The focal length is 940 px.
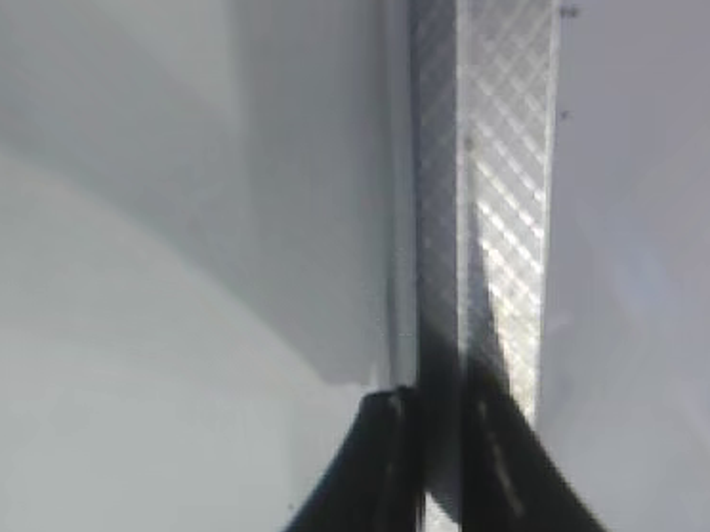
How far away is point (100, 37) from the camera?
127mm

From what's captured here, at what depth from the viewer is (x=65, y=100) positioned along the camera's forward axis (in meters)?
0.131

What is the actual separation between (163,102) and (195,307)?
3.6 cm

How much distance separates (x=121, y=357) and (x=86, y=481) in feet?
0.092

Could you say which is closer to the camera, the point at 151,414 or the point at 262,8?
the point at 262,8

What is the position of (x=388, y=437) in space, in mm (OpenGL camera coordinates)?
(4, -19, -103)

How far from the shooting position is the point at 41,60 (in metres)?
0.127

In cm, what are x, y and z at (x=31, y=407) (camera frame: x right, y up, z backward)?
(-5.2, -2.3, -15.9)

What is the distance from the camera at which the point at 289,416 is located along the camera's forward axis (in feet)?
0.552

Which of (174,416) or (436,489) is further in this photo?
(174,416)

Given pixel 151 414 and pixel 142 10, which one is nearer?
pixel 142 10

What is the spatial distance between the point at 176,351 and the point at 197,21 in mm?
57

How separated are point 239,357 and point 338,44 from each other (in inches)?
2.30

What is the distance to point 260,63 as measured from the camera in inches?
5.14

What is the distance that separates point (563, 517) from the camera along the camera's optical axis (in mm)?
87

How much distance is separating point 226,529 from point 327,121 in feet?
0.292

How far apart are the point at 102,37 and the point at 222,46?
16 millimetres

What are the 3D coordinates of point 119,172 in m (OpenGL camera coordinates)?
(-0.034, 0.014, -0.138)

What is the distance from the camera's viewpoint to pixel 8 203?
0.453 feet

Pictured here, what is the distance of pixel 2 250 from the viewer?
5.59 inches

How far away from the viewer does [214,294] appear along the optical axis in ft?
0.498
